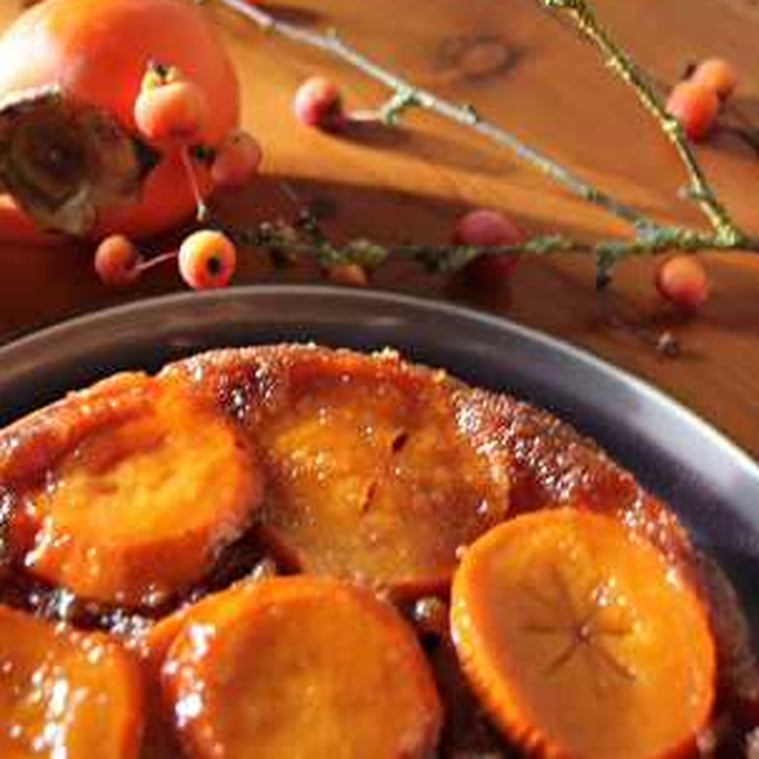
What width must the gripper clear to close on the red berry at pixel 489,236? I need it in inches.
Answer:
The width of the red berry at pixel 489,236 is 0.8in.
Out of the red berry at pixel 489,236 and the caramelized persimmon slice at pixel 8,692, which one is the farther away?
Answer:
Between the red berry at pixel 489,236 and the caramelized persimmon slice at pixel 8,692, the greater distance from the camera belongs to the red berry.
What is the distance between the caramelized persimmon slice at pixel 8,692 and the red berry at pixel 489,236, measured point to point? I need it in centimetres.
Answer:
Straight-line distance, the caramelized persimmon slice at pixel 8,692 to the red berry at pixel 489,236: 22.0cm.
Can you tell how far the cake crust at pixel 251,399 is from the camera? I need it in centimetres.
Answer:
Relative to the camera, the cake crust at pixel 251,399 sits at a depth of 50.0cm.
